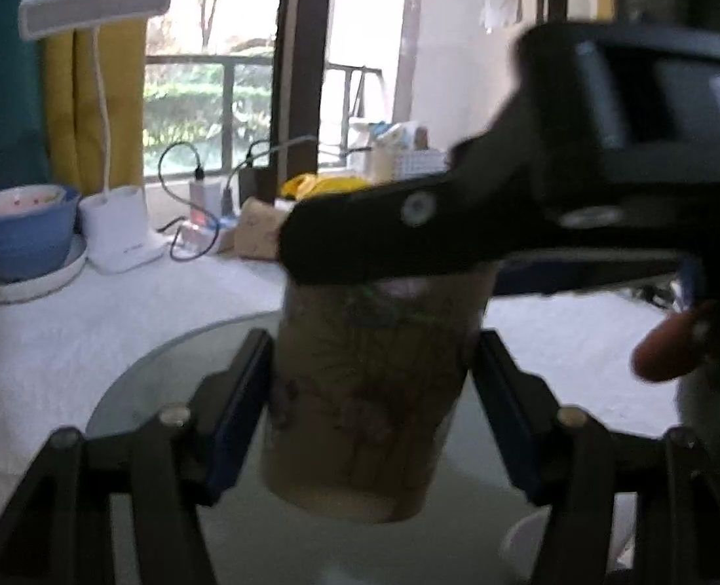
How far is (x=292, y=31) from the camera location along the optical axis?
0.550 metres

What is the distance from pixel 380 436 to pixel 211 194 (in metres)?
0.462

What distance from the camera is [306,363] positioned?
0.320 feet

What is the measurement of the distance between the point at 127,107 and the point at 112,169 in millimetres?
81

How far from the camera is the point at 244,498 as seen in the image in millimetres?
185

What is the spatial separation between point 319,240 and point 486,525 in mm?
182

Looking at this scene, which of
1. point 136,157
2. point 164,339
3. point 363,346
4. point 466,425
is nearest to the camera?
point 363,346

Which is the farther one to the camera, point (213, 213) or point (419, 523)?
point (213, 213)

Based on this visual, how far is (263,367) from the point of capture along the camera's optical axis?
0.352 ft

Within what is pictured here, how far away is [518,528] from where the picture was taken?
164mm

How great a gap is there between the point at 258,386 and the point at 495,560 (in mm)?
154

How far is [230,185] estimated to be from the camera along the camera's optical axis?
52.3 cm

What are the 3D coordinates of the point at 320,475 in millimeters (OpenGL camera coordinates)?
(-10, -47, -94)

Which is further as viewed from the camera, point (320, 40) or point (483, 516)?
point (320, 40)

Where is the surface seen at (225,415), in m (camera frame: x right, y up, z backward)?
(-0.029, -0.027, -0.081)

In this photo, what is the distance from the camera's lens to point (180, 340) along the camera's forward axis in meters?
0.306

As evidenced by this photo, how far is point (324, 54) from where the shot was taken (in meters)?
0.592

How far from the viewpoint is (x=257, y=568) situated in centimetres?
14.9

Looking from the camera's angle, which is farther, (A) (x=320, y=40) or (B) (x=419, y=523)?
(A) (x=320, y=40)

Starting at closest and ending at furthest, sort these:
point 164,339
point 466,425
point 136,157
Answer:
1. point 466,425
2. point 164,339
3. point 136,157

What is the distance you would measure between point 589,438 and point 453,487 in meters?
0.157

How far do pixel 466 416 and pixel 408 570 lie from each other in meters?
0.121

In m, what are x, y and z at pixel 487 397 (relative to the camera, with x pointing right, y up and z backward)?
(0.034, -0.029, -0.101)
